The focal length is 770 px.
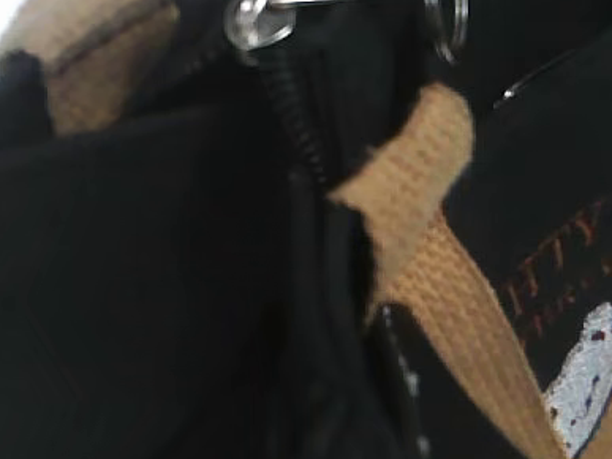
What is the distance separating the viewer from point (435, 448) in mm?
81

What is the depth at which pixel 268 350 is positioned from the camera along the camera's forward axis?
101mm

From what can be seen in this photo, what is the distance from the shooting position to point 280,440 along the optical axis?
3.22 inches

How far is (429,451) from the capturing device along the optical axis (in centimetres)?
8.0

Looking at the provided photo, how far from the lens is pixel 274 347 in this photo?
4.02 inches

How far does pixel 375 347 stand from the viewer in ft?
0.318
